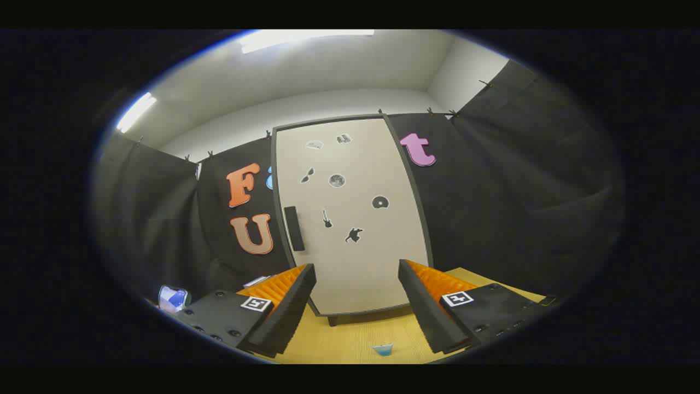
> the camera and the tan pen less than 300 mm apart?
I can't answer that: there isn't a tan pen in the photo.
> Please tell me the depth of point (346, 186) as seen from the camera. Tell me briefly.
Maybe 477 mm.
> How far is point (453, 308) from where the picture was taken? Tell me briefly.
Close to 64 mm.
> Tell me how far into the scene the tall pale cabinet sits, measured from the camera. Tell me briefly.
It's 459 mm away.
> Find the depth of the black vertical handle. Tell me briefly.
Roughly 433 mm.
